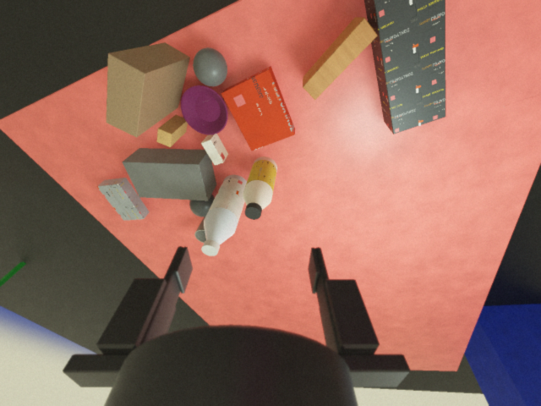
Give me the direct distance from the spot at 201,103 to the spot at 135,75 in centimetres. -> 16
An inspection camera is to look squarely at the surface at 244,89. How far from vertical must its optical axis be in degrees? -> 0
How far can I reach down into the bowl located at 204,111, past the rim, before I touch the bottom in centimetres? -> 2
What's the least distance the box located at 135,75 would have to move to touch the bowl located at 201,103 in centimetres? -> 1
